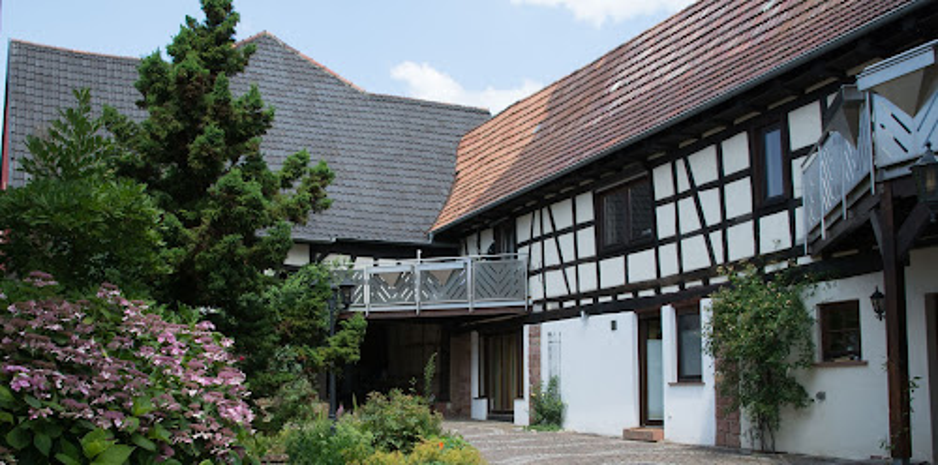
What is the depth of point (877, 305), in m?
11.633
